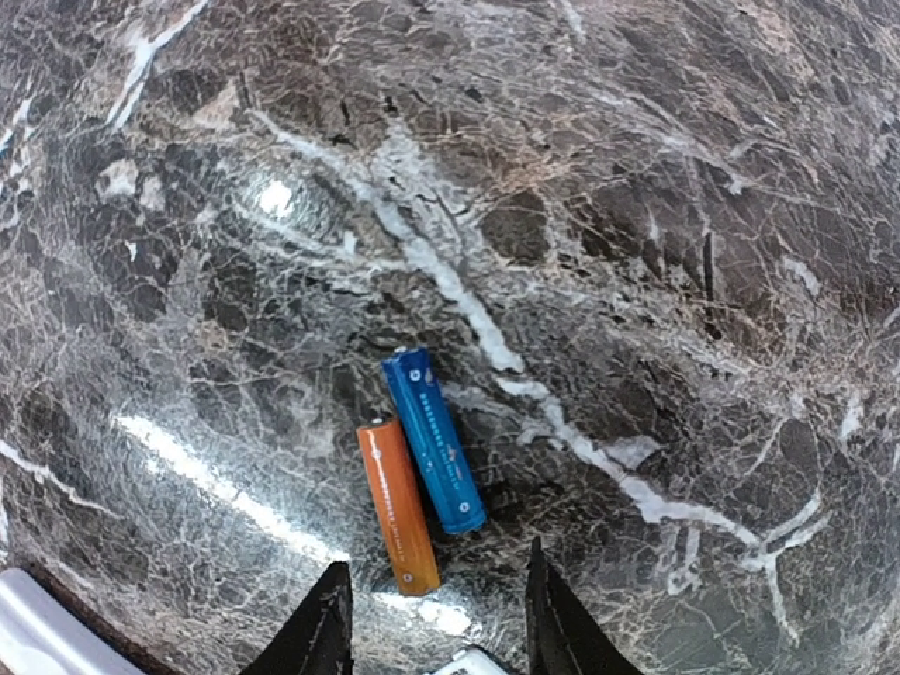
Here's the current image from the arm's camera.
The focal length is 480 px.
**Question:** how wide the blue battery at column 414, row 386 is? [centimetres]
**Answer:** About 1.0 cm

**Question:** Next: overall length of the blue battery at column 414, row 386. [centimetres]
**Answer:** About 4.3 cm

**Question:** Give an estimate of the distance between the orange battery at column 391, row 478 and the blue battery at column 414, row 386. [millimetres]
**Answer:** About 22 mm

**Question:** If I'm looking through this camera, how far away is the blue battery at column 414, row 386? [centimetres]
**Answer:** About 10.1 cm

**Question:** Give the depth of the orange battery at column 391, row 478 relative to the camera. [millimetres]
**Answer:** About 103 mm

